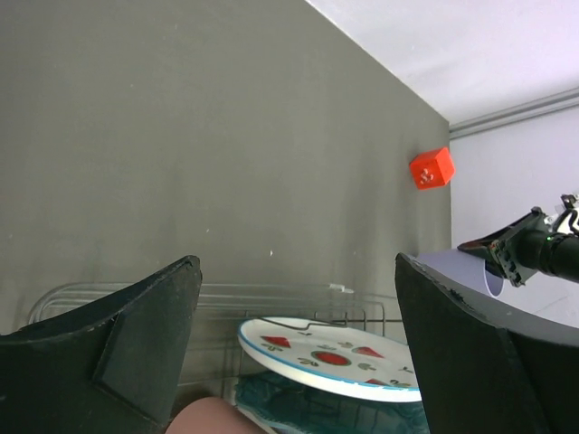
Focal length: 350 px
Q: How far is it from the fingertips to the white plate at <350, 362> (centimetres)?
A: 24.1
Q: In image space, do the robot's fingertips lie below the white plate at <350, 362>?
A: no
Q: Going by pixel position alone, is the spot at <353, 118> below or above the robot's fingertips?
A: above
